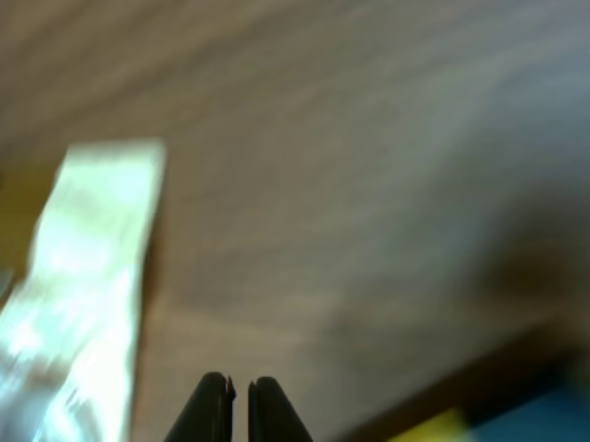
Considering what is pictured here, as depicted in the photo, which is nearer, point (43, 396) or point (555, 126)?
point (555, 126)

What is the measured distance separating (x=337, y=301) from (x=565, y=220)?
0.199 feet

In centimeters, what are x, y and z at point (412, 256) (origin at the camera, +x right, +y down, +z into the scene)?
(3.1, 1.0, 14.2)

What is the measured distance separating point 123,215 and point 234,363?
6.1 centimetres

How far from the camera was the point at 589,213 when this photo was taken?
0.127 meters

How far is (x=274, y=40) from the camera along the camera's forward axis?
0.513 ft

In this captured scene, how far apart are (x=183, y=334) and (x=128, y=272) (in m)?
0.028

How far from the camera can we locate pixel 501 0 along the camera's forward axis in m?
0.133

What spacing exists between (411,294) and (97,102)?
12.8cm

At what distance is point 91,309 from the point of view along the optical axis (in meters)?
0.163

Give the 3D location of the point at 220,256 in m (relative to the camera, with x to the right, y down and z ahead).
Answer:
(-0.024, 0.012, 0.164)

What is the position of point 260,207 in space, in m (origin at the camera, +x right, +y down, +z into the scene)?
(-0.011, -0.004, 0.159)

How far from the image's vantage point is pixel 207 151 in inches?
6.52

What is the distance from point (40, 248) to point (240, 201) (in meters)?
0.073

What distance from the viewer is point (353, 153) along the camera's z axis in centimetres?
14.8

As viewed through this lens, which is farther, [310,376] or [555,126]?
[310,376]

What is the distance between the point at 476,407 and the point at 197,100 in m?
0.121

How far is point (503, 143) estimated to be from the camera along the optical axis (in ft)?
0.438

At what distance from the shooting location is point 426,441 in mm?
141

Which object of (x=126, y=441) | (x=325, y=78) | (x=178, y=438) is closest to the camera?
(x=178, y=438)

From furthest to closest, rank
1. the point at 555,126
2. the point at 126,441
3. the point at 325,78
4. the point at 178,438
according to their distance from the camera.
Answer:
the point at 126,441 → the point at 325,78 → the point at 555,126 → the point at 178,438

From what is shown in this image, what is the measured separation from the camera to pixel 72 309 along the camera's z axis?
163 millimetres

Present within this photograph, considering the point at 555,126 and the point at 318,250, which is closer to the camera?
the point at 555,126
